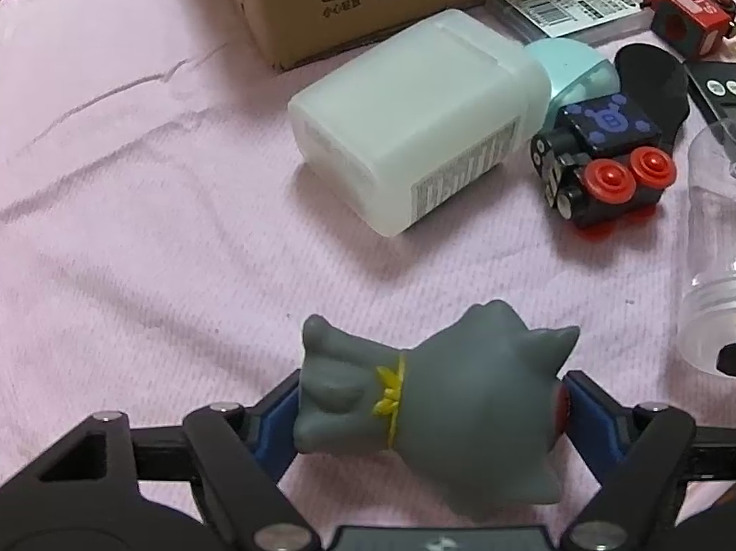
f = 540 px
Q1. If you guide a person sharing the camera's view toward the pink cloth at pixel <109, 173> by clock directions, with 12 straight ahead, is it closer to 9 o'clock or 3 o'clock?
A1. 9 o'clock

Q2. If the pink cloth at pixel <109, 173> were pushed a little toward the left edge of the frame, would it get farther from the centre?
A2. yes

